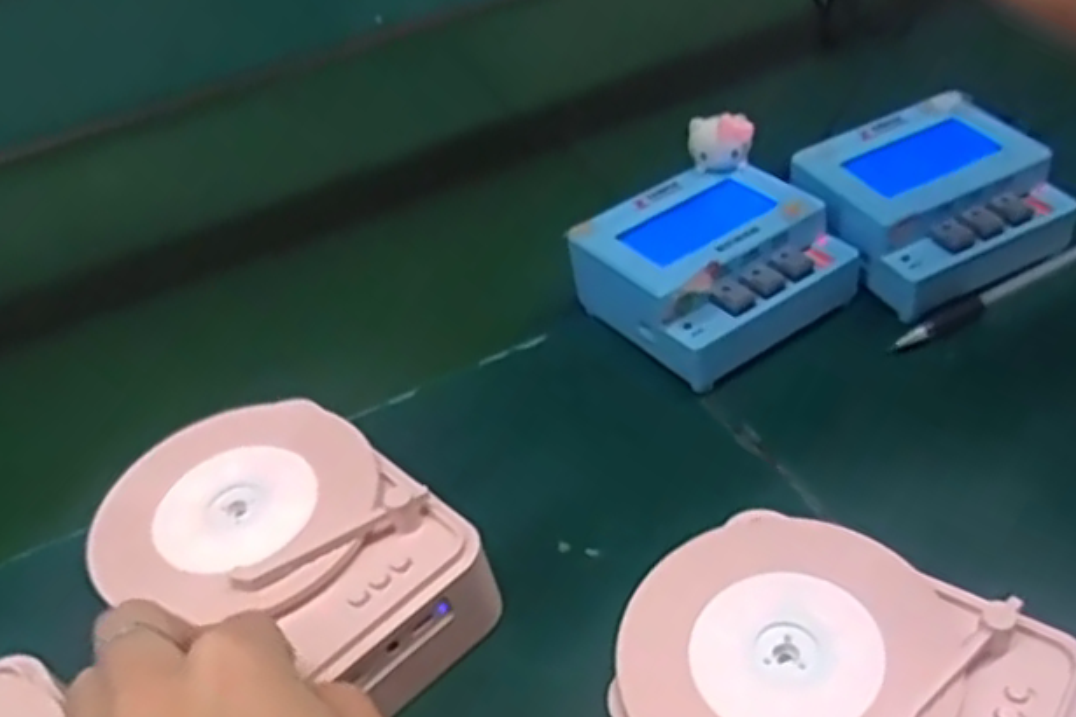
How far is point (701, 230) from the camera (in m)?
0.46
